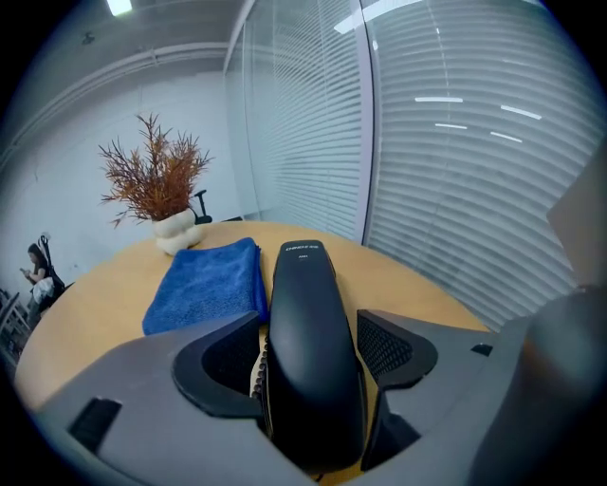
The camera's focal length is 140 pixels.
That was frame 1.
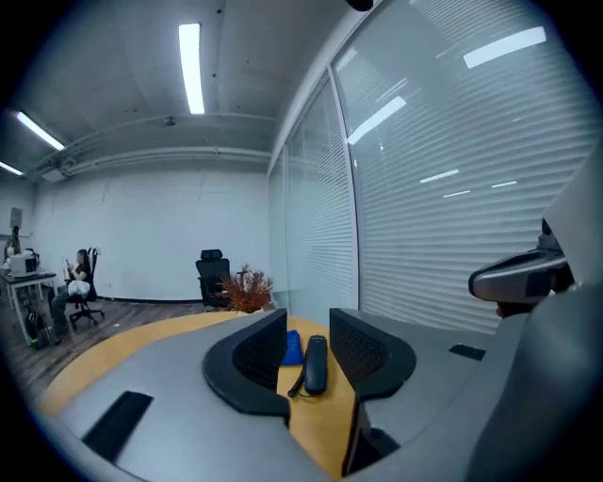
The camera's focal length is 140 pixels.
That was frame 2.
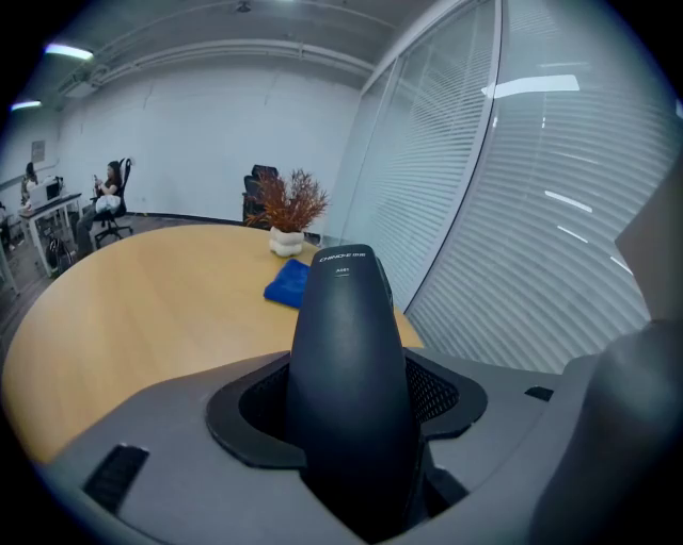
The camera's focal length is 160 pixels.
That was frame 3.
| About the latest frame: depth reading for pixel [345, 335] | 3.0 inches |
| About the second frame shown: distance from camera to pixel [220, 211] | 92.6 inches |
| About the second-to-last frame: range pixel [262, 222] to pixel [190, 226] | 51.9 inches |
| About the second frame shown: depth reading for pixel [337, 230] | 28.7 inches |
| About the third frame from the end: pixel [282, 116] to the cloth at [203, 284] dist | 28.8 inches |
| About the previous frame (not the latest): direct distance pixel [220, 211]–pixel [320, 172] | 87.0 inches |
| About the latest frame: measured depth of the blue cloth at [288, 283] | 12.8 inches |
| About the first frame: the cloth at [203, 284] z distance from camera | 5.4 inches |
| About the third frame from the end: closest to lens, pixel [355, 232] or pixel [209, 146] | pixel [355, 232] |
